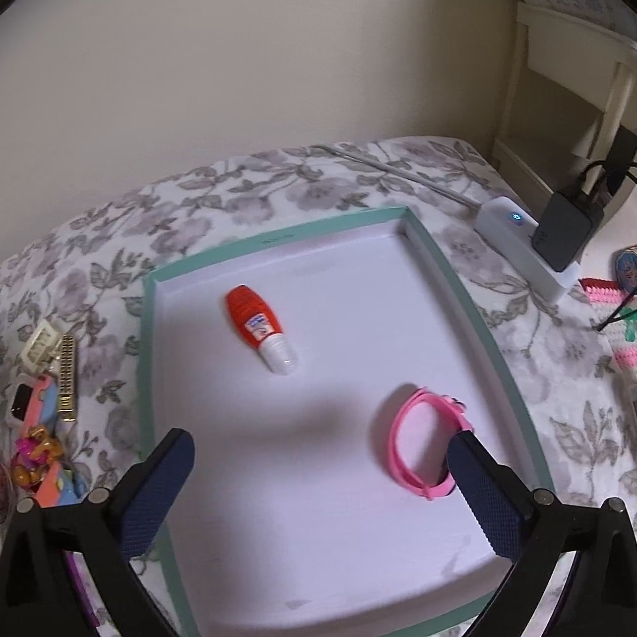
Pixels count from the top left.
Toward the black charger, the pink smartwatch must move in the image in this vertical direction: up.
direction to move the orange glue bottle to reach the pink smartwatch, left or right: right
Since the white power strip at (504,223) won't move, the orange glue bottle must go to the right in the image to meet it.
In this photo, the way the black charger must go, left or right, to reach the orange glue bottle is left.
